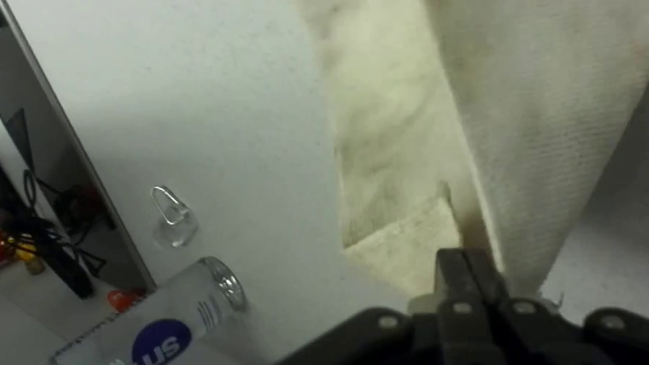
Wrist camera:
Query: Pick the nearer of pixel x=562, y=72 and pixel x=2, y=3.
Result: pixel x=562, y=72
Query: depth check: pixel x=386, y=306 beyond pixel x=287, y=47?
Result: yes
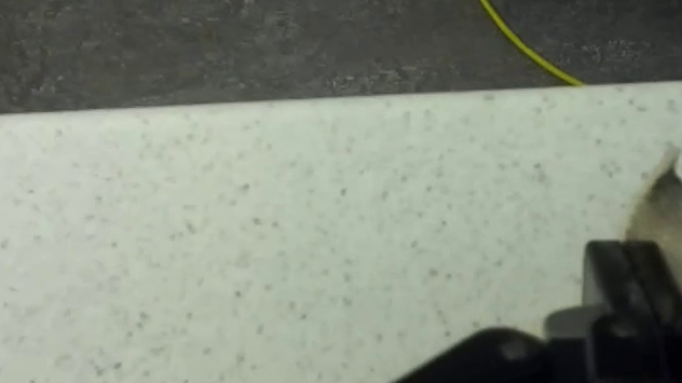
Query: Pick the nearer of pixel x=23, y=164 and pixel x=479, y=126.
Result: pixel x=479, y=126
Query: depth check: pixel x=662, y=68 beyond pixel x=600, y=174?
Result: yes
